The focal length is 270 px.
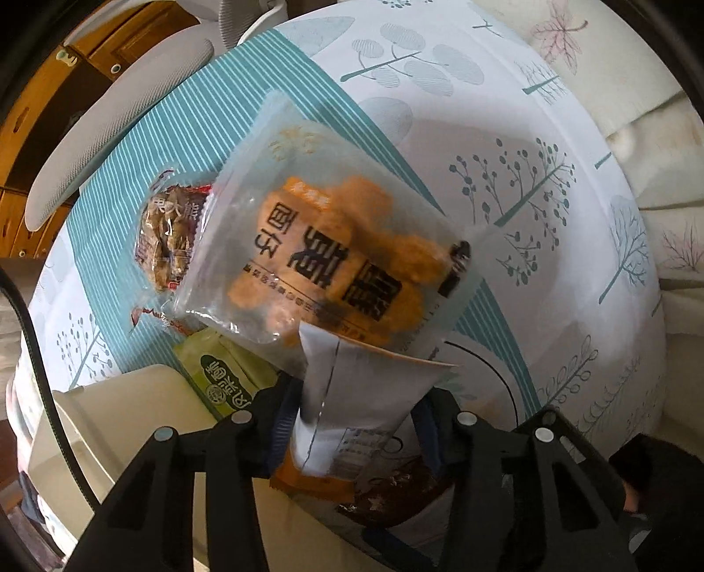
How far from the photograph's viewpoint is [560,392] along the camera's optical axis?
0.473 ft

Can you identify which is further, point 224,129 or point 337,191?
point 224,129

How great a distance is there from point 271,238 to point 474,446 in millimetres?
92

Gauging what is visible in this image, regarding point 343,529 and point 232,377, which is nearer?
point 232,377

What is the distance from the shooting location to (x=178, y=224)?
0.10m

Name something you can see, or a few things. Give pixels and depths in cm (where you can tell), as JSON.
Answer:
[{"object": "grey chair", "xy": [109, 114]}, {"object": "green packet", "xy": [224, 379], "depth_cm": 12.1}, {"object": "nut packet", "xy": [166, 238], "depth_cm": 10.0}]

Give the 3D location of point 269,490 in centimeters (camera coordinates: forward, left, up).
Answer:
(12.4, 4.7, -11.2)

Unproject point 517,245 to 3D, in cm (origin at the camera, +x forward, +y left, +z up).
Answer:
(13.5, -9.8, 3.1)

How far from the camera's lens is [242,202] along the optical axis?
0.297 feet

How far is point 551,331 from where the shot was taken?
0.14m

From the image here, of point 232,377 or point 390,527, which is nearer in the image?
point 232,377

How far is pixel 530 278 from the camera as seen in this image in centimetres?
13.7

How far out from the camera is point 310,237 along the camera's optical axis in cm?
8.9

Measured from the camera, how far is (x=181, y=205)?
9.9 centimetres

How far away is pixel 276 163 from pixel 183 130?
0.332 ft

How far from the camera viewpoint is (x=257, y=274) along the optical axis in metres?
0.09

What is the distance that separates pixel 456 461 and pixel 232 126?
18.7 cm

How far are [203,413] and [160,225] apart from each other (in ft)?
0.33
